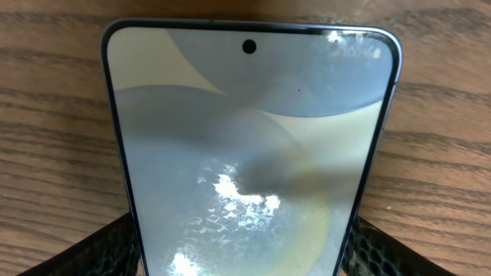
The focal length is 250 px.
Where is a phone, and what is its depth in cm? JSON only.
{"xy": [249, 100], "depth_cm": 6.4}
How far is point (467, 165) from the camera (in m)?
0.085
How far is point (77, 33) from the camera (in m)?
0.068
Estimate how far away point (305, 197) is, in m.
0.077
